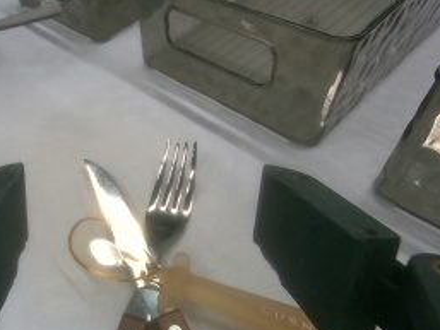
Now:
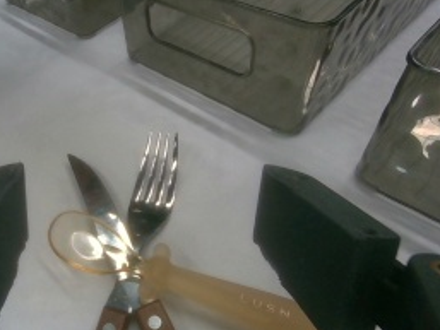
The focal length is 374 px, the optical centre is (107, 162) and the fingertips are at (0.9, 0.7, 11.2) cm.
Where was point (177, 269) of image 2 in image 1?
[197, 279]
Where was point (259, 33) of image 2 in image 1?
[281, 44]
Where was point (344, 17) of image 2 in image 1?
[370, 32]
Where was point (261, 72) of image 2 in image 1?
[280, 83]
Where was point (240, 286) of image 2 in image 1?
[260, 298]
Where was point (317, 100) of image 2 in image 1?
[336, 112]
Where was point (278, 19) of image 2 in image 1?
[302, 32]
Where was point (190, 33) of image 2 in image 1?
[207, 40]
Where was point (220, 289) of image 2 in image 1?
[240, 301]
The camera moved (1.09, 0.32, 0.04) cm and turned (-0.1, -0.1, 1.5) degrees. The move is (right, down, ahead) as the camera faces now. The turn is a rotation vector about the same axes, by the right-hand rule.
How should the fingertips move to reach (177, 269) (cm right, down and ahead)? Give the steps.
In image 1: (197, 279)
Lens distortion: small
Without the rotation = (197, 279) rotated by (0.1, 0.1, -1.5) degrees = (201, 276)
Shift in x = 201 − 177 = 24 px
Pixels from centre = 201 − 107 = 94 px
Depth = (focal length × move right − pixels from centre × move ahead) / shift = (374 × 1.09 − 94 × 0.04) / 24 = (407.66 − 3.76) / 24 = 403.9 / 24 = 16.8 cm
Right of the camera = (x − centre x) × depth / focal length = (177 − 107) × 16.8 / 374 = 3.1 cm
Down from the camera = (y − centre y) × depth / focal length = (269 − 162) × 16.8 / 374 = 4.8 cm
Offset = (right, down, depth) − fingertips = (3.1, 4.8, 16.8) − (0.9, 0.7, 11.2) = (2.2, 4.1, 5.6) cm
If I closed now, would that point be between the fingertips? no
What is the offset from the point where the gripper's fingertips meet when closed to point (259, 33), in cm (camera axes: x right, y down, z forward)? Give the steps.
In image 1: (281, 44)
Lens distortion: small
Without the rotation = (281, 44) rotated by (0.1, 0.1, -1.5) degrees = (279, 39)
Shift in x = 279 − 259 = 20 px
Pixels from centre = 279 − 107 = 172 px
Depth = (focal length × move right − pixels from centre × move ahead) / shift = (374 × 1.09 − 172 × 0.04) / 20 = (407.66 − 6.88) / 20 = 400.78 / 20 = 20.0 cm
Right of the camera = (x − centre x) × depth / focal length = (259 − 107) × 20.0 / 374 = 8.1 cm
Down from the camera = (y − centre y) × depth / focal length = (33 − 162) × 20.0 / 374 = -6.9 cm
Offset = (right, down, depth) − fingertips = (8.1, -6.9, 20.0) − (0.9, 0.7, 11.2) = (7.2, -7.6, 8.8) cm
If I closed now, would that point be between the fingertips? no
